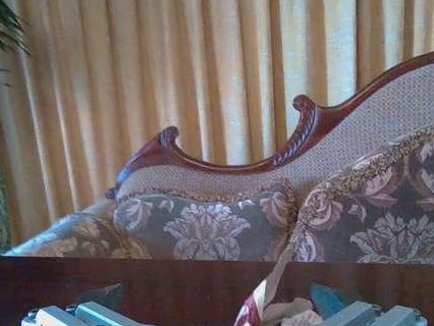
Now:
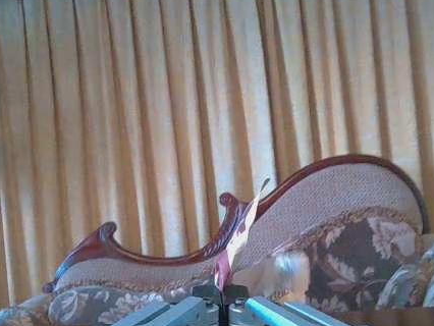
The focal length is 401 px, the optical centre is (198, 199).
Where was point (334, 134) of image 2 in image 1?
[433, 22]
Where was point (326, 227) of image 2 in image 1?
[423, 138]
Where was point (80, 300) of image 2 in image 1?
[145, 208]
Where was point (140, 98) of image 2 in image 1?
out of view
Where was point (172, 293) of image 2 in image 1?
[240, 205]
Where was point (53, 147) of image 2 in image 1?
[107, 43]
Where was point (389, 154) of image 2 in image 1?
out of view
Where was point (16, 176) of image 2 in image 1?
[71, 76]
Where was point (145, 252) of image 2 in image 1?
[206, 158]
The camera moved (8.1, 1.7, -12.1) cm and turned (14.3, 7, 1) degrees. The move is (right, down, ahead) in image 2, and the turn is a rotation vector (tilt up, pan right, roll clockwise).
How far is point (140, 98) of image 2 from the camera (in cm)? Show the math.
Same point in image 1: out of view, so can't triangulate
Depth ≈ 233.1 cm
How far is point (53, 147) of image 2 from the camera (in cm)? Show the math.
Same point in image 1: (107, 43)
Lens distortion: small
With the camera's turn undone = (107, 43) rotated by (-14.3, -7, -1) degrees = (59, 149)
Shift in x = 59 − 53 = 6 px, too small to triangulate
Depth ≈ 241.1 cm
